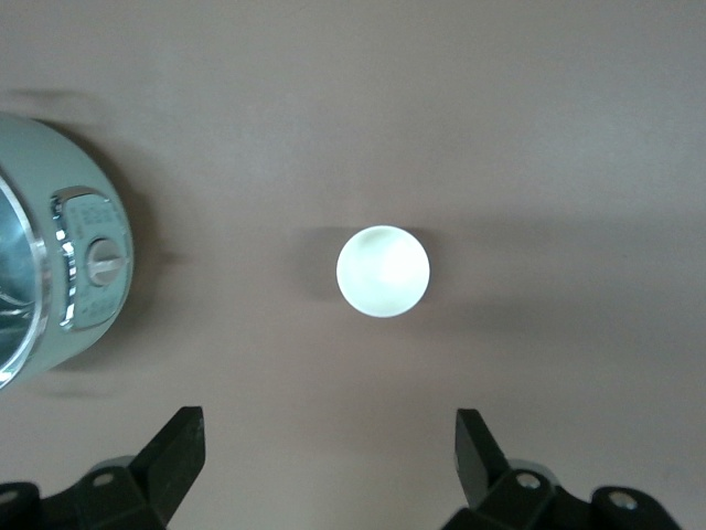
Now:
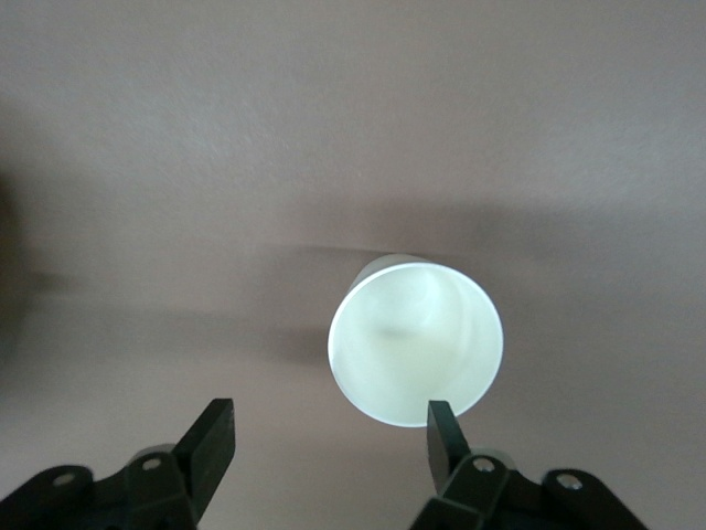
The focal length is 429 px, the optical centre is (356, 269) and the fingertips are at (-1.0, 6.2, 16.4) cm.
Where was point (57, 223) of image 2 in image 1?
[177, 222]
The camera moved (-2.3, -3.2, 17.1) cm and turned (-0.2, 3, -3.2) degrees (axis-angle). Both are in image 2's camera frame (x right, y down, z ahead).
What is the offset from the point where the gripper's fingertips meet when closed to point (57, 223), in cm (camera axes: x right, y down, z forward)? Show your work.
Same point in image 1: (177, 222)
Lens distortion: small
Without the rotation = (177, 222) rotated by (0.2, -3, 3.2) degrees = (153, 209)
Disparity in x = 153 - 57 = 96 px
Pixels from centre = 153 - 356 = -203 px
Depth = (focal length * move right - pixels from centre * move ahead) / disparity = (429 * (-2.3) - (-203) * 17.1) / 96 = (-986.7 - (-3471.3)) / 96 = 2484.6 / 96 = 25.9 cm
Right of the camera ~ -18.3 cm
Down from the camera ~ -2.8 cm
From the fingertips = (right, down, depth) - fingertips = (-18.3, -2.8, 25.9) - (-1.0, 6.2, 16.4) = (-17.3, -9.0, 9.5) cm
Between the fingers? no
